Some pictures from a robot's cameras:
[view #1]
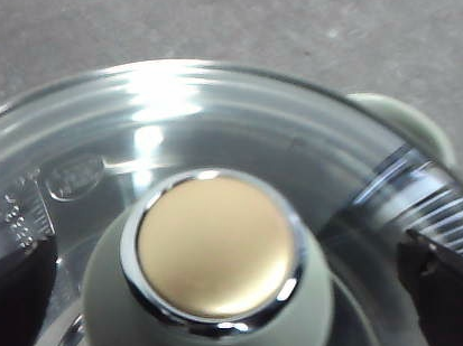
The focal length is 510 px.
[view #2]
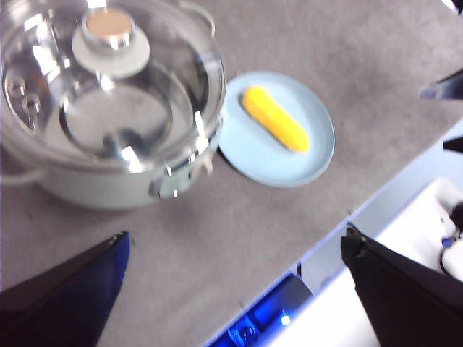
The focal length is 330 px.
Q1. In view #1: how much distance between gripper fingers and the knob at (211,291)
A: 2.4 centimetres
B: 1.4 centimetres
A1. B

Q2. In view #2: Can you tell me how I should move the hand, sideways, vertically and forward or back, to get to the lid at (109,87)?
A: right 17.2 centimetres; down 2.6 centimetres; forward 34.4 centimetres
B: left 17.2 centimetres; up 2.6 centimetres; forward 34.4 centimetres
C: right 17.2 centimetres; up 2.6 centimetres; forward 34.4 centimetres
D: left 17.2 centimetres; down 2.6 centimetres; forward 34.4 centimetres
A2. B

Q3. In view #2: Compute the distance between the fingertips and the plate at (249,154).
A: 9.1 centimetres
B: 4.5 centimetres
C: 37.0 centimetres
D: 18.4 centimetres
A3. C

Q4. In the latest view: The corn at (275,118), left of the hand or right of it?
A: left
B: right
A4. B

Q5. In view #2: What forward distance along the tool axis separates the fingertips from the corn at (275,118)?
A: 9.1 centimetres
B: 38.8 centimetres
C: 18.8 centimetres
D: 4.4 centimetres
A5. B

